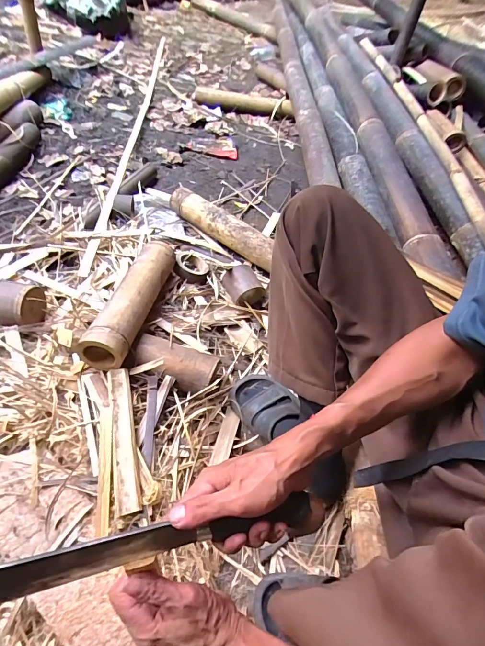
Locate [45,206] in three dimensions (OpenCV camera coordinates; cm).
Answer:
(-55.4, -32.7, 98.0)

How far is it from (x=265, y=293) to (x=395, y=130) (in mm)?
796

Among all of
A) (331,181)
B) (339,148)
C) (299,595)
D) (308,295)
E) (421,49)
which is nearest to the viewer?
(299,595)

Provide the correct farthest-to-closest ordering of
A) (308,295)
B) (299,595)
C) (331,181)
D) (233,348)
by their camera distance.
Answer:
(331,181) > (233,348) > (308,295) > (299,595)

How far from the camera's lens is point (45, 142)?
1.159m

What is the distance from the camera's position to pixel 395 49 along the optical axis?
148.2 centimetres

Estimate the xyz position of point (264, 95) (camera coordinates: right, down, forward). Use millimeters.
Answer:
(101, -1029, 1570)

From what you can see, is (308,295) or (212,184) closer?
(308,295)

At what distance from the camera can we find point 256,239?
0.883m

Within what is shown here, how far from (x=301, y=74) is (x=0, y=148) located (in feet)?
3.576

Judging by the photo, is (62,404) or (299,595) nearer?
(299,595)

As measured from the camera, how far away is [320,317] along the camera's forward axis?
491mm

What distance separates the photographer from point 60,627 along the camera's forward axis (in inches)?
17.07

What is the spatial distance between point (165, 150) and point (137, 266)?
0.700 metres

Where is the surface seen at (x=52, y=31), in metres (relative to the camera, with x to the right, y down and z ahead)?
(-0.908, -1.399, 1.666)

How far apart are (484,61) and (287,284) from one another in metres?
1.498

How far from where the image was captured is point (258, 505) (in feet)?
0.955

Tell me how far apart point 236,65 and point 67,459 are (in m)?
2.021

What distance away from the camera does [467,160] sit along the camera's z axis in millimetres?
1169

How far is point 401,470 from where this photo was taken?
1.338 ft

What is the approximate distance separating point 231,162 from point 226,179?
13.0cm

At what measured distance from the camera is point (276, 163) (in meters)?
1.244

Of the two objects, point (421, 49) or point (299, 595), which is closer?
point (299, 595)
